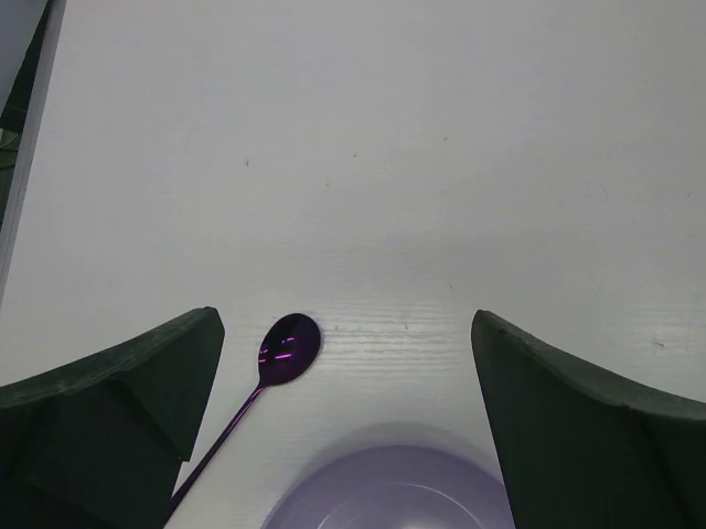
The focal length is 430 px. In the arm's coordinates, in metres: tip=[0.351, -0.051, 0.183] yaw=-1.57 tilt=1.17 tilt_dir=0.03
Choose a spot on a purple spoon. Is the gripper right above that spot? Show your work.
Purple spoon: pixel (289, 342)
Spot straight below the gripper: (362, 358)
Error right in the image ≈ -0.050 m
Error up in the image ≈ 0.009 m
Image right, in the arm's axes = (cos(yaw), sin(yaw)) = (cos(-1.57), sin(-1.57)) = (0.001, -1.000)
Image up, in the arm's axes = (-sin(yaw), cos(yaw)) = (1.000, 0.001)
Move = error right × image right + error up × image up = -0.050 × (0.001, -1.000) + 0.009 × (1.000, 0.001) = (0.009, 0.050) m
New position = tip + move = (0.351, -0.051) + (0.009, 0.050) = (0.360, -0.001) m
Length of the move = √(0.009² + 0.050²) = 0.051 m
Lined up (within 0.02 m)? 0.051 ≥ 0.02, so no
